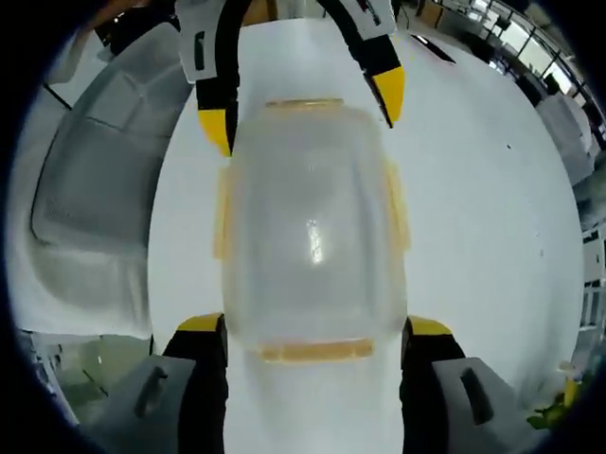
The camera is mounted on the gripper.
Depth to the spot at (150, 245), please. Estimated at 0.184 m.
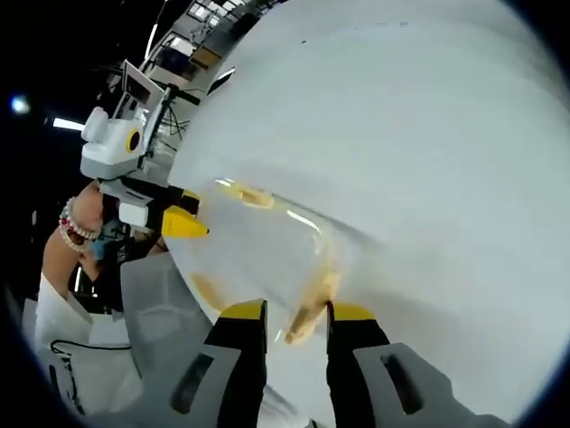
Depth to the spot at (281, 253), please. Estimated at 0.222 m.
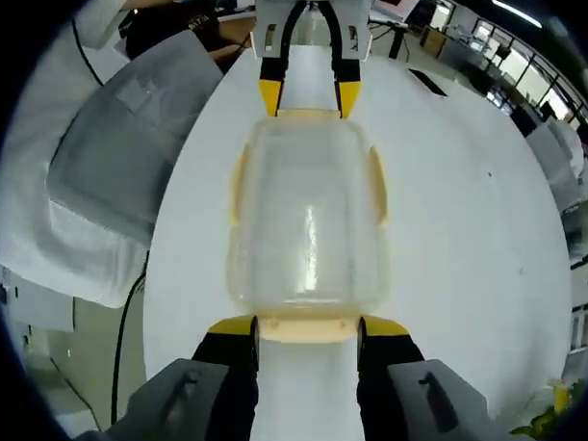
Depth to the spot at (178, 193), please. Estimated at 0.247 m.
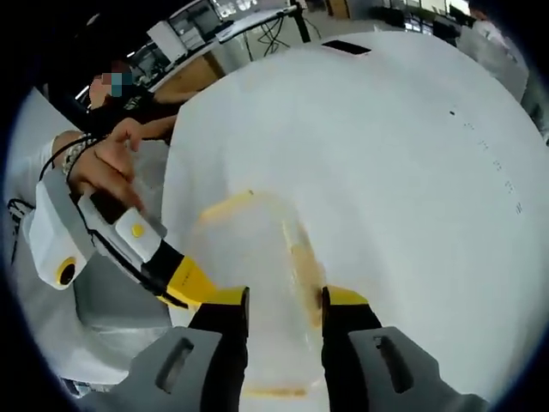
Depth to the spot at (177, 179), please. Estimated at 0.325 m.
